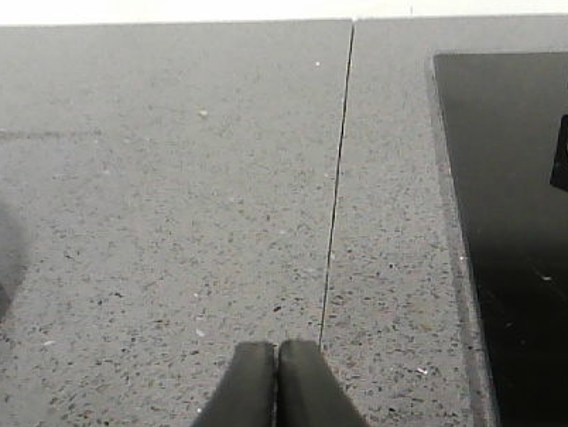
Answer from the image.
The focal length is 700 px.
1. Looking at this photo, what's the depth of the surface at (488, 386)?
24.1 cm
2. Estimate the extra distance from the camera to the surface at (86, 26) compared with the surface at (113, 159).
22.9 cm
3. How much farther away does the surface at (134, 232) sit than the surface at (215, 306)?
5.3 cm
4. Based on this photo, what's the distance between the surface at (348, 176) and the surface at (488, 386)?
16.0 cm
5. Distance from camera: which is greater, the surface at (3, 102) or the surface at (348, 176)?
the surface at (3, 102)
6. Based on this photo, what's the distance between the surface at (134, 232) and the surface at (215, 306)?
7.5 cm
